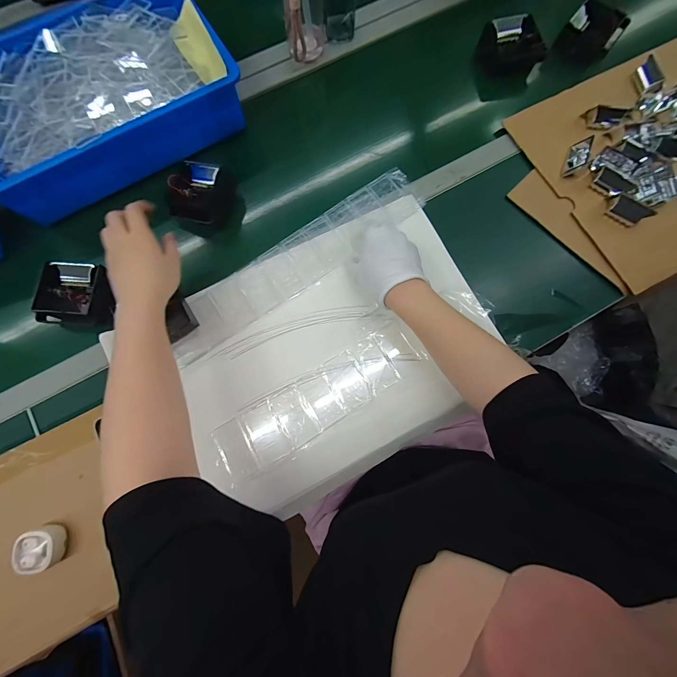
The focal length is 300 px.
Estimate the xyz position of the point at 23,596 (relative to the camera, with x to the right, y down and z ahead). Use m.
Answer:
(-0.460, 0.376, 0.432)

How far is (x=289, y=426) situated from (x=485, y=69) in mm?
787

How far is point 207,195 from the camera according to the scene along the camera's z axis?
0.516 metres

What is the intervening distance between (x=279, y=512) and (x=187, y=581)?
0.499ft

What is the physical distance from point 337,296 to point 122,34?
1.815 feet

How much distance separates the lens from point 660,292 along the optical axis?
60.9 centimetres

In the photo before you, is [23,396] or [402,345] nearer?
[402,345]

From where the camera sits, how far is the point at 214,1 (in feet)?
2.229

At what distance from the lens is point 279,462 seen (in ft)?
1.383

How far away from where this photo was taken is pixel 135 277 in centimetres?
34.9

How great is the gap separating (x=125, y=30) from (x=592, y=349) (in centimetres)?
109.3

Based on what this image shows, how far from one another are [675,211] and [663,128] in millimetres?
183

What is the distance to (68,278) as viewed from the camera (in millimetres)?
469

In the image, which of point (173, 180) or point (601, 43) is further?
point (601, 43)

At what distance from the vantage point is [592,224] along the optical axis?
1.608 feet

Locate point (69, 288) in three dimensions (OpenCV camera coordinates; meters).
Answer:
(-0.431, -0.080, 0.474)

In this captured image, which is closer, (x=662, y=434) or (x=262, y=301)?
(x=262, y=301)

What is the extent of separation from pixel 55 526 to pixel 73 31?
75.3cm

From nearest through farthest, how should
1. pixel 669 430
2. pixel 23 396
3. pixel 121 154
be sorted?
pixel 121 154 → pixel 23 396 → pixel 669 430

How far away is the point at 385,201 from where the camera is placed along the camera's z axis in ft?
1.641

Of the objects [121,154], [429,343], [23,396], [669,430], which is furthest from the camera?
[669,430]

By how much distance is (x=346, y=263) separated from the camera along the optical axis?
1.539ft

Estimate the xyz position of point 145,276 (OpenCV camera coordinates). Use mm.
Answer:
(-230, -74, 353)
